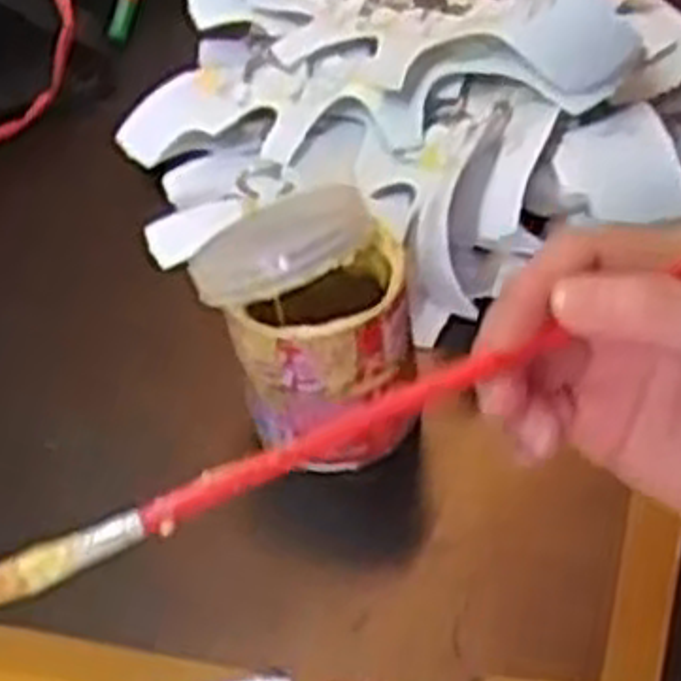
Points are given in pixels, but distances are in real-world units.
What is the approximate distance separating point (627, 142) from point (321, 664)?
0.246 meters

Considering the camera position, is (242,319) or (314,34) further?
(314,34)

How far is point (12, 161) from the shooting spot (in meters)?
0.671

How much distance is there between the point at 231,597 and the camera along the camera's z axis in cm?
47.6

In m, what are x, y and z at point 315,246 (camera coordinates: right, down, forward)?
(-0.008, -0.032, 0.468)

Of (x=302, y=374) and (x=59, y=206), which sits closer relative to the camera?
(x=302, y=374)

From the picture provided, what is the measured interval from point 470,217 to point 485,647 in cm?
19.2

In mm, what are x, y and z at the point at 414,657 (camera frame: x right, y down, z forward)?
(24, 105, 452)

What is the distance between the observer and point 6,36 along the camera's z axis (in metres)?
0.719

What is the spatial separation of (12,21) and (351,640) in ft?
1.333

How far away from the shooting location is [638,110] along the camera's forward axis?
56.2 cm

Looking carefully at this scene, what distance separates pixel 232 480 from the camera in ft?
1.115

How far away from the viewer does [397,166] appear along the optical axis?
595mm

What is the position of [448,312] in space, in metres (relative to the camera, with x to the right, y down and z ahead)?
(0.044, -0.011, 0.558)

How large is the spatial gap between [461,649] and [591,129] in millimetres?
228

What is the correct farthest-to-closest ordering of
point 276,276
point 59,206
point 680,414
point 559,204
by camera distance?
point 59,206, point 559,204, point 276,276, point 680,414

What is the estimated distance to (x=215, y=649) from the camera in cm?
46.0

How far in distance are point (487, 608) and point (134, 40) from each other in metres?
0.417

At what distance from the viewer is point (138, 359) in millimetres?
582

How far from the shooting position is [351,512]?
0.504 m

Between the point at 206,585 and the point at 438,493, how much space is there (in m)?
0.090

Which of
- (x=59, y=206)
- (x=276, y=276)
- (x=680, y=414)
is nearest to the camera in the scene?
(x=680, y=414)

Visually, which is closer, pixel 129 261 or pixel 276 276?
pixel 276 276
